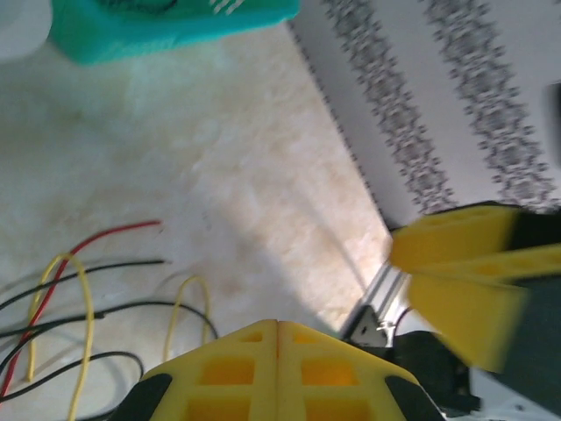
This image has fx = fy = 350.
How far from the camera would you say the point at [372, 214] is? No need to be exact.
~593 millimeters.
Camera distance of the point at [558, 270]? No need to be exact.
~111 millimeters.
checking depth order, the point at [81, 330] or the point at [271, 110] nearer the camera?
The point at [81, 330].
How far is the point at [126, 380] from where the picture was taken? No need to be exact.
~269 millimeters.
